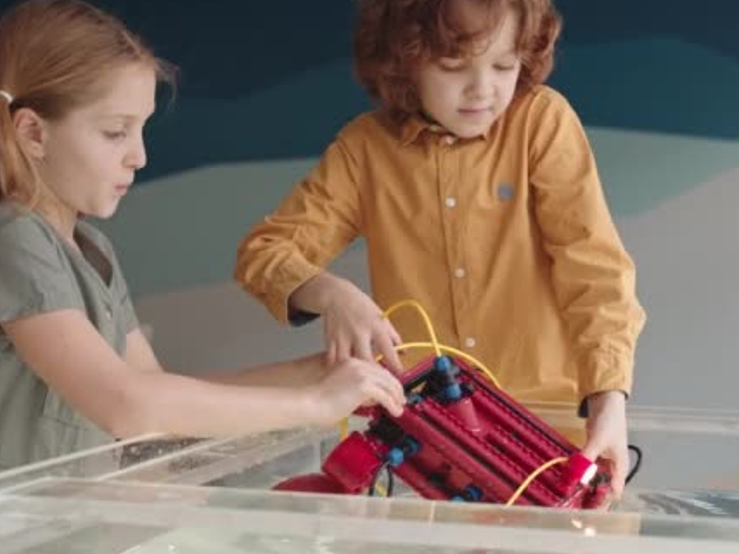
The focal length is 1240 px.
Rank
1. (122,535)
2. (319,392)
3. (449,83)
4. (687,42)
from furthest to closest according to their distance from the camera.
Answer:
(687,42), (449,83), (319,392), (122,535)

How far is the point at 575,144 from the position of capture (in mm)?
1675

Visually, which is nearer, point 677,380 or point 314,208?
point 314,208

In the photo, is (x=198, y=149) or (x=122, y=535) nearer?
(x=122, y=535)

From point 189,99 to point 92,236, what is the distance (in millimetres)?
2638

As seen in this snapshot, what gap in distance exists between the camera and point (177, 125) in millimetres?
4177

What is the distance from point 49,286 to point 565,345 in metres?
0.69

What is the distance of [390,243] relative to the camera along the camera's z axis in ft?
5.57

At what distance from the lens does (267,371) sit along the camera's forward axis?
5.36ft

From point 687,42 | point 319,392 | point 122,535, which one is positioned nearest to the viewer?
point 122,535

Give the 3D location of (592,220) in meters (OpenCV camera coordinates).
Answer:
(0.29, -0.07, 1.61)

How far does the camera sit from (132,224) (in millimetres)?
4222

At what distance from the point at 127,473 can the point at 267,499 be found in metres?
0.28

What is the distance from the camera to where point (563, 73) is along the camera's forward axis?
12.4 ft

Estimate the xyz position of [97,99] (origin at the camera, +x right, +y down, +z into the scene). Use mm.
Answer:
(-323, -211, 1480)

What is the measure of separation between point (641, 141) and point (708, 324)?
0.59 meters

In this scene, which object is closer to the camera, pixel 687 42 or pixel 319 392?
pixel 319 392

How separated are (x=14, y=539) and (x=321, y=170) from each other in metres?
0.98

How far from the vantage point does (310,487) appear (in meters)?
1.20

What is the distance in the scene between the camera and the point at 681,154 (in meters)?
3.68

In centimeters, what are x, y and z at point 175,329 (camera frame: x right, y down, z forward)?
(-65, 18, 417)

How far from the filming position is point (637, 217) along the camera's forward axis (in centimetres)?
372

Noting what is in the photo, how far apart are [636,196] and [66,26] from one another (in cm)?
254
